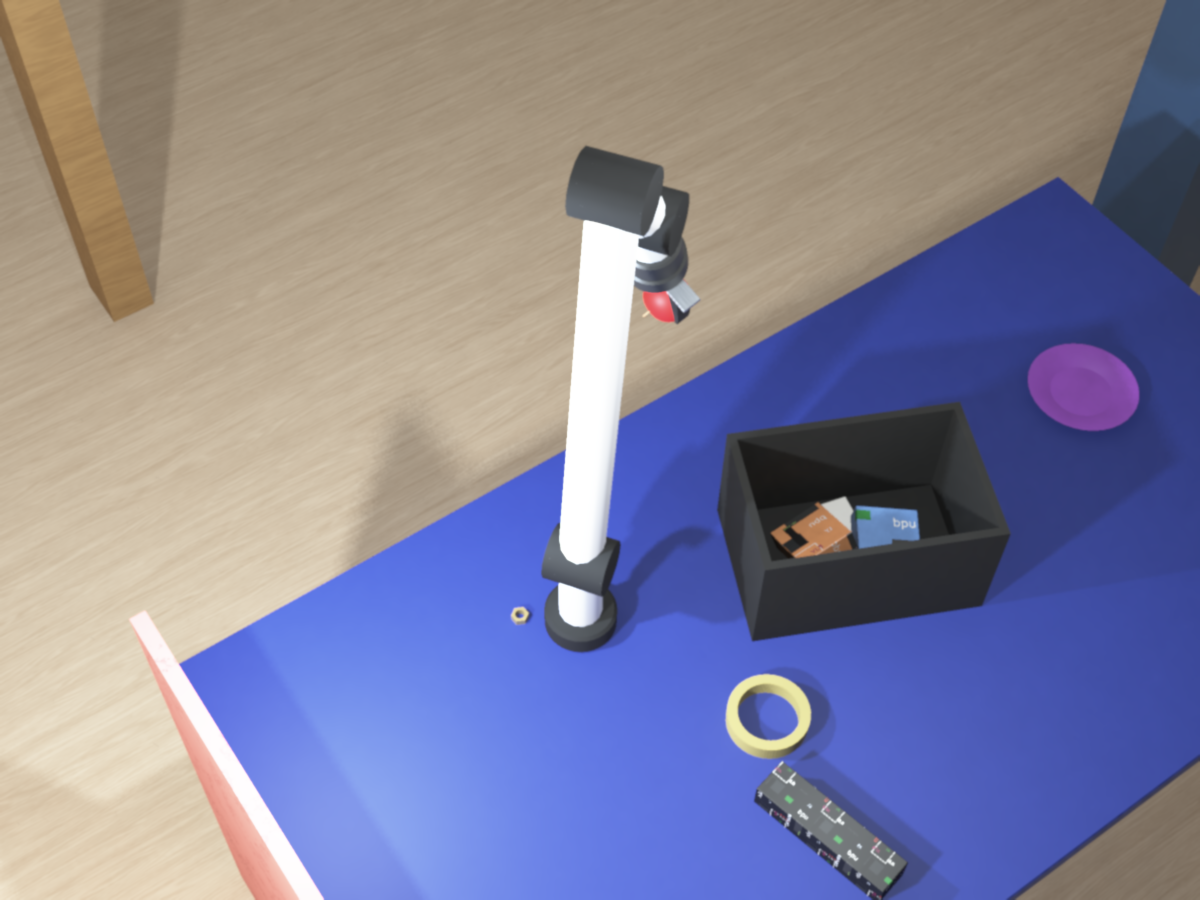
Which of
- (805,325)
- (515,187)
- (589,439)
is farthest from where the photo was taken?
(515,187)

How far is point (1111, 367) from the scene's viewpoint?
2.313 meters

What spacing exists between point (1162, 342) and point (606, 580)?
94.6 centimetres

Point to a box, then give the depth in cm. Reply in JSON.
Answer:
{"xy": [830, 832], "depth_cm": 187.7}

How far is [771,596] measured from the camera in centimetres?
197.9

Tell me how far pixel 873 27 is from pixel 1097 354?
5.468ft

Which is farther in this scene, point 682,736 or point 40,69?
point 40,69

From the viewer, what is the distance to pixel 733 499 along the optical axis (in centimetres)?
205.6

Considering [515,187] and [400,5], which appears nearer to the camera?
[515,187]

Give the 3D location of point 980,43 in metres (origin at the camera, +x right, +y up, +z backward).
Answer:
(0.861, 0.920, -3.741)

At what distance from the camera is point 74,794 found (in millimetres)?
2655

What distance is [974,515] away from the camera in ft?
6.717

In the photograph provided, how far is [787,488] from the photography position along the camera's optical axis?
2.146 metres

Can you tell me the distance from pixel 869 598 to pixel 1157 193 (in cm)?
134.9

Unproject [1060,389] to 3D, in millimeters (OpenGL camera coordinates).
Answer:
(640, 84, -2299)

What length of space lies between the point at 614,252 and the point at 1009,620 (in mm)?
813

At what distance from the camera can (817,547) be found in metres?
2.052

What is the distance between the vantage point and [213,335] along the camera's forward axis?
126.51 inches
